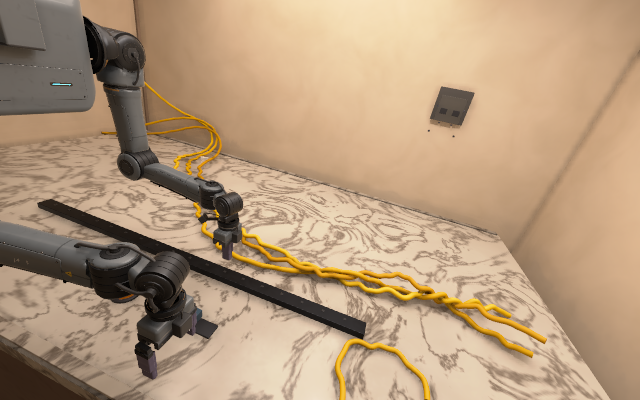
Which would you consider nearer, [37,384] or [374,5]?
[37,384]

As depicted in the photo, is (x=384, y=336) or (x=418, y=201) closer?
(x=384, y=336)

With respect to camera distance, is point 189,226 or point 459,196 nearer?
point 189,226

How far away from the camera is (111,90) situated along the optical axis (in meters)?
0.73

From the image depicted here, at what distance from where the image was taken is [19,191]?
1298mm

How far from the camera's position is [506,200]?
1.92 meters

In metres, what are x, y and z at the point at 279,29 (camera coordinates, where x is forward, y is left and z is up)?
(1.952, 0.312, 1.315)

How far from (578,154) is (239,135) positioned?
2.57m

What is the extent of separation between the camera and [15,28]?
478 mm

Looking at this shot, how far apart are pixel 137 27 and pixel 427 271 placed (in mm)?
3072

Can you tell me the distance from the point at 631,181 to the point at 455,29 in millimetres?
1273

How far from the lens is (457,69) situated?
67.51 inches

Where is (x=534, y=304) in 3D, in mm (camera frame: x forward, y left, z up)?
(1259, -1067, -520)

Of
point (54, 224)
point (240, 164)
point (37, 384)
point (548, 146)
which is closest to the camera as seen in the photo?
point (37, 384)

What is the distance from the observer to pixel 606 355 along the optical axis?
1.13m

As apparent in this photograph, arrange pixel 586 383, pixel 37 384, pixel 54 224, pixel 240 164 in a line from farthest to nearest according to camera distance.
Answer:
pixel 240 164, pixel 54 224, pixel 586 383, pixel 37 384

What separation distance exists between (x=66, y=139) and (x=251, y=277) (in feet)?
7.05

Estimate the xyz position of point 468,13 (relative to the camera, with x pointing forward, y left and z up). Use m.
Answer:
(1.595, -0.936, 1.175)

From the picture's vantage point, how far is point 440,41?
1.69 m

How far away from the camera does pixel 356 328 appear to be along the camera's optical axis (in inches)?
35.69

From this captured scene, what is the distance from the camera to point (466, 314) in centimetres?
106.5

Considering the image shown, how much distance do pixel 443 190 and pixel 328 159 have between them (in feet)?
3.19

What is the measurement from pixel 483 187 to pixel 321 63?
61.55 inches
